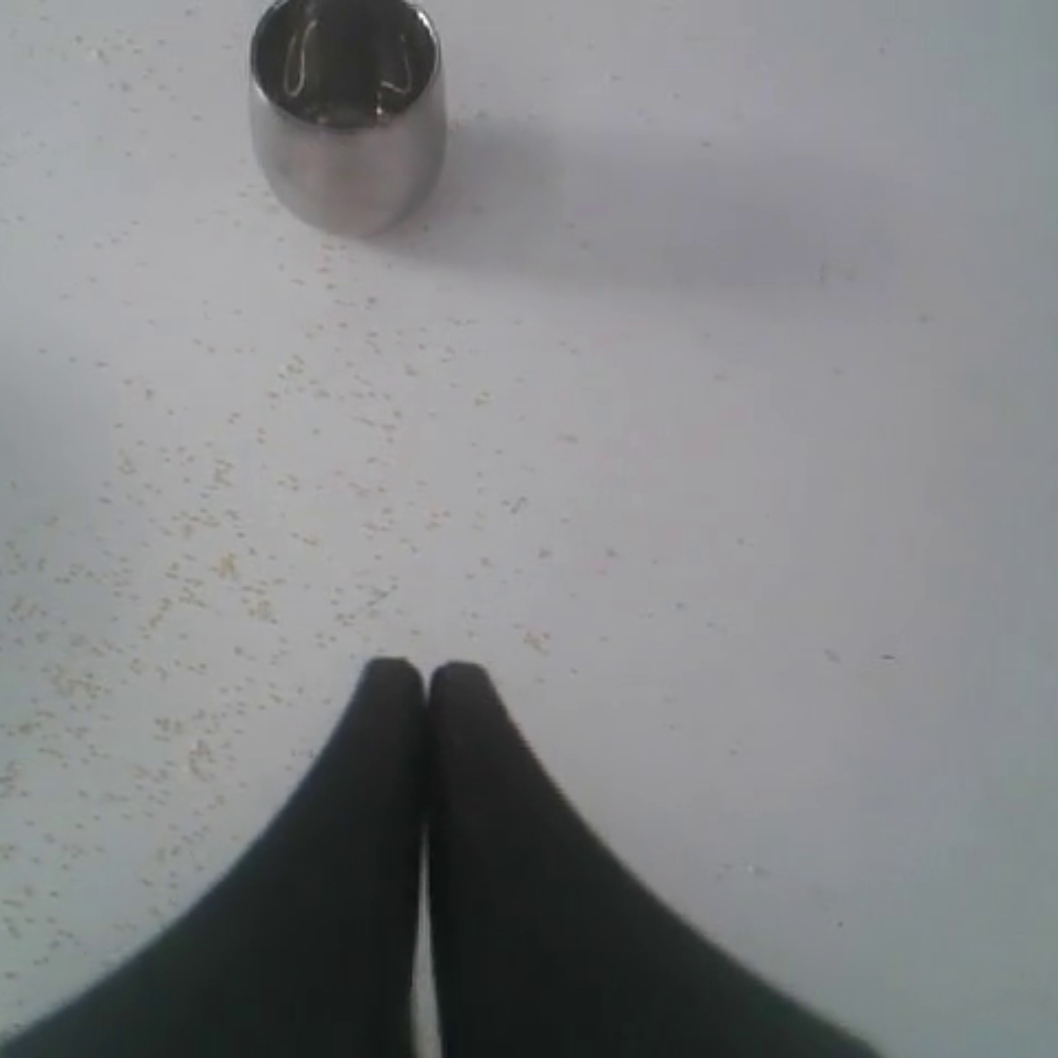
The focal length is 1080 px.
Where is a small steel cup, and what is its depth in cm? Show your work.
Pixel: (347, 106)
Opposite edges: (250, 117), (446, 117)
Span in the image = 446 − 250 = 196 px
Physical span ≈ 7.7 cm
Depth = focal length × physical span ÷ span in the image = 1080 × 7.7 ÷ 196 = 42.4 cm
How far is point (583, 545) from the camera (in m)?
0.424
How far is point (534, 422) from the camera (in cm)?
44.3
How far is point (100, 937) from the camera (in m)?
0.369
